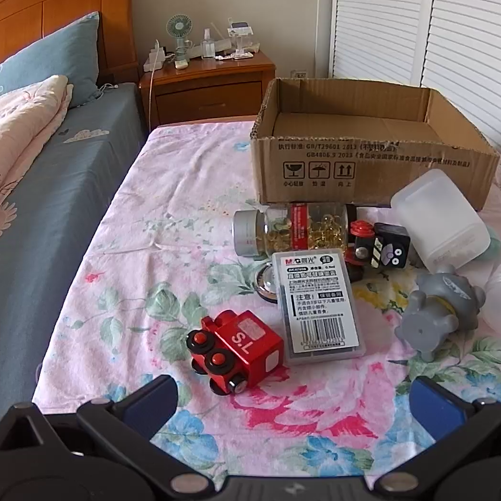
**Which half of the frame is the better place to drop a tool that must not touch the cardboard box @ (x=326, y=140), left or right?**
Left

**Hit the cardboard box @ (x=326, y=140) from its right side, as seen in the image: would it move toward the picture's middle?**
Yes

